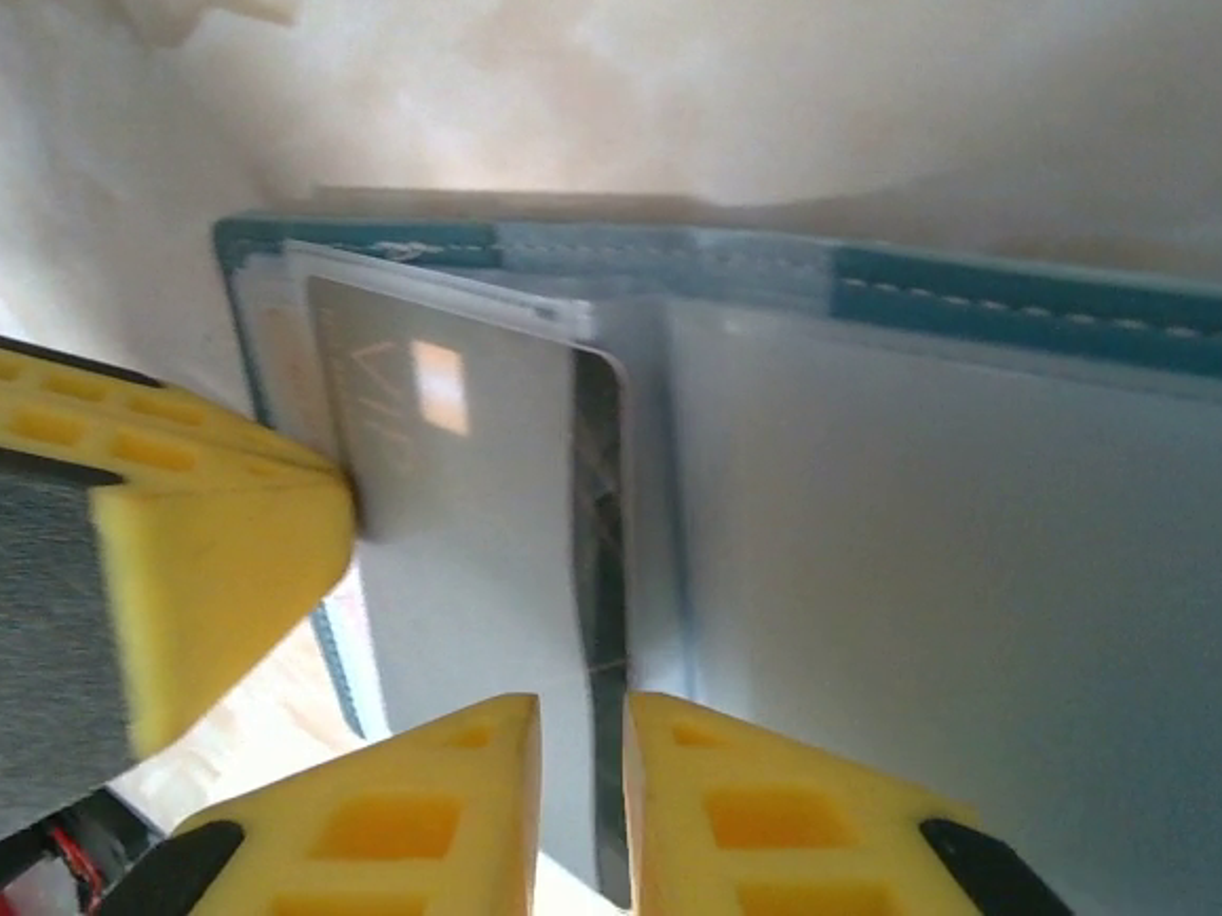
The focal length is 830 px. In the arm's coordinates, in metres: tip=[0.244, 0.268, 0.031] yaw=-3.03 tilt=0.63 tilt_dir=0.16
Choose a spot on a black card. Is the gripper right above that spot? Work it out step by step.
Black card: pixel (600, 516)
Going straight down, the gripper lands at: (643, 666)
Offset right in the picture ≈ -0.006 m
Offset up in the picture ≈ 0.021 m
Picture right, in the arm's axes = (cos(yaw), sin(yaw)) = (cos(-3.03), sin(-3.03)) = (-0.994, -0.111)
Picture up, in the arm's axes = (-sin(yaw), cos(yaw)) = (0.111, -0.994)
Move = offset right × picture right + offset up × picture up = -0.006 × (-0.994, -0.111) + 0.021 × (0.111, -0.994) = (0.008, -0.020) m
New position = tip + move = (0.244, 0.268) + (0.008, -0.020) = (0.252, 0.248) m
Length of the move = √(0.008² + (-0.020)²) = 0.022 m
Lined up (within 0.02 m)? 0.022 ≥ 0.02, so no
